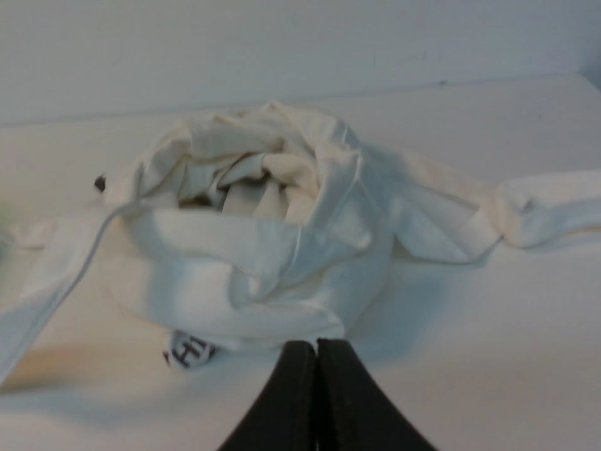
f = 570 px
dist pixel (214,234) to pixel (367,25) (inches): 12.5
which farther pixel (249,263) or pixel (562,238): pixel (562,238)
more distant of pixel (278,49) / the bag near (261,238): pixel (278,49)
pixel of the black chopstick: can't see any black chopstick
